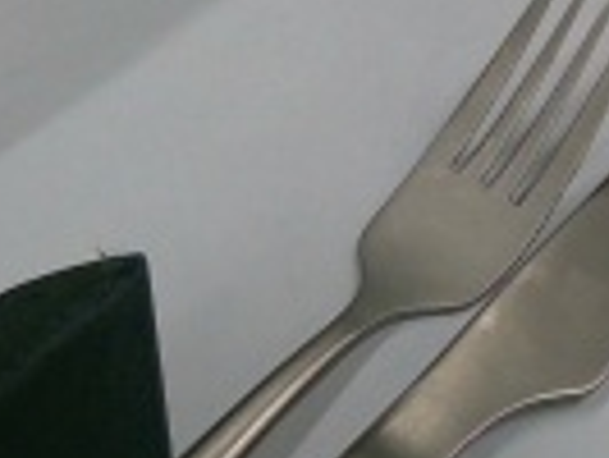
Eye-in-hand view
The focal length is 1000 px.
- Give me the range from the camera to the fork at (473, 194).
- 6.4 inches
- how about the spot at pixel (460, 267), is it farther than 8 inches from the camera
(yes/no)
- no
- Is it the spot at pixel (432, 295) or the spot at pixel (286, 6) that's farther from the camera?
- the spot at pixel (286, 6)
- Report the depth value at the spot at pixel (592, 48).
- 7.0 inches
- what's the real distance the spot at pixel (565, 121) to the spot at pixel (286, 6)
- 2.3 inches
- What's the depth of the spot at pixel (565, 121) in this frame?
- 6.8 inches
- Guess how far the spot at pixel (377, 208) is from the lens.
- 6.5 inches
